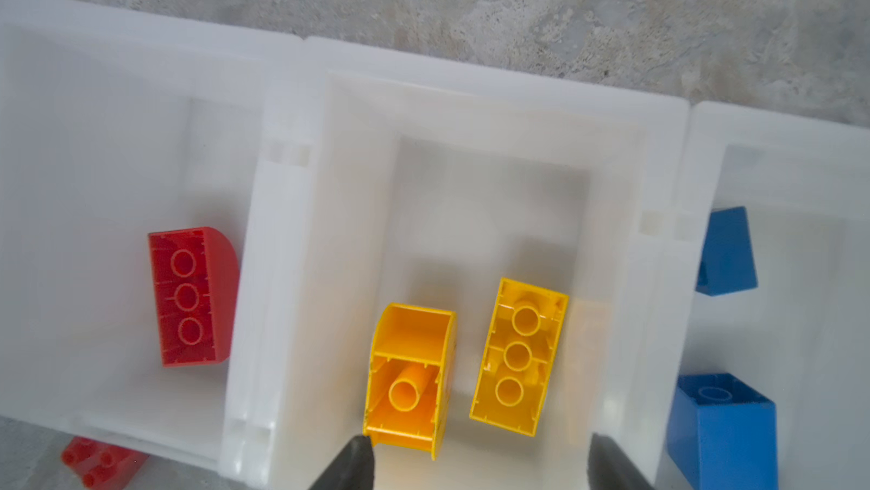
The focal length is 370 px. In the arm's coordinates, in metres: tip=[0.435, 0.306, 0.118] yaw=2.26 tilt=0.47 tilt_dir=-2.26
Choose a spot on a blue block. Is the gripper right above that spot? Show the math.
Blue block: at (723, 416)
Going straight down, the gripper lands at: (494, 361)
Gap right in the image ~ 0.095 m
Gap up in the image ~ -0.016 m
Image right, in the arm's axes = (cos(yaw), sin(yaw)) = (cos(2.26), sin(2.26)) = (-0.636, 0.772)
Image up, in the arm's axes = (-sin(yaw), cos(yaw)) = (-0.772, -0.636)
Move = gap right * image right + gap up * image up = 0.095 * (-0.636, 0.772) + (-0.016) * (-0.772, -0.636) = (-0.048, 0.084) m
Goal = tip + move = (0.435, 0.306) + (-0.048, 0.084) = (0.387, 0.390) m
Length of the move = sqrt((-0.048)**2 + 0.084**2) = 0.097 m
Lined up (within 0.02 m)? 0.097 >= 0.02, so no
